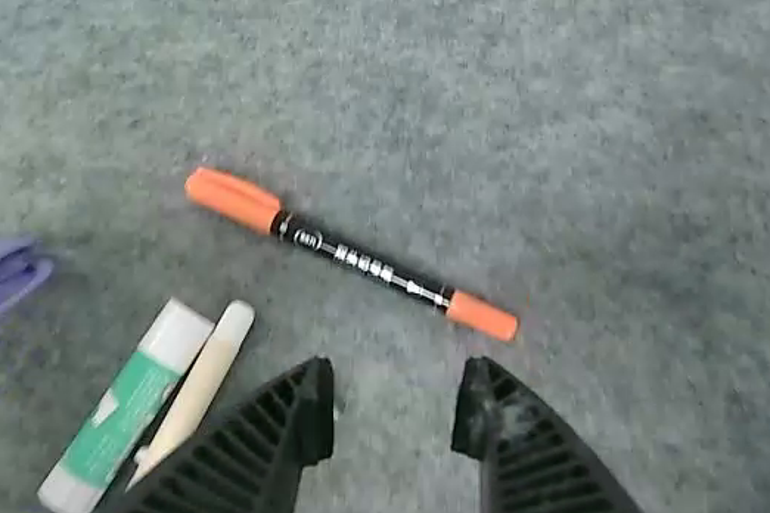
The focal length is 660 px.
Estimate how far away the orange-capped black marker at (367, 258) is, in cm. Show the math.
Real span ≈ 13.9 cm
Edges: (189, 177), (518, 326)
Span in pixels = √((518 − 189)² + (326 − 177)²) = 361 px
Depth = focal length × real span ÷ span in pixels = 660 × 13.9 ÷ 361 = 25.4 cm
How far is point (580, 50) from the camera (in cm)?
27.5
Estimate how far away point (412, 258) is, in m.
0.26
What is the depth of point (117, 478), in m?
0.24
